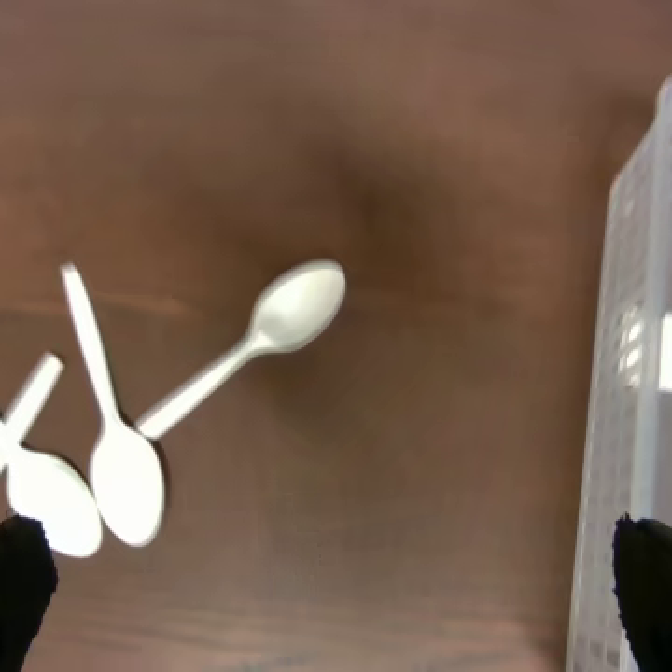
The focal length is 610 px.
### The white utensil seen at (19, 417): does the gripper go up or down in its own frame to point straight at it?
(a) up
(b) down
(b) down

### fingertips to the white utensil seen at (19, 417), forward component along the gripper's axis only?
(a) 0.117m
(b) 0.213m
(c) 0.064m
(b) 0.213m

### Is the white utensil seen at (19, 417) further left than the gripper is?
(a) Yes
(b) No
(a) Yes

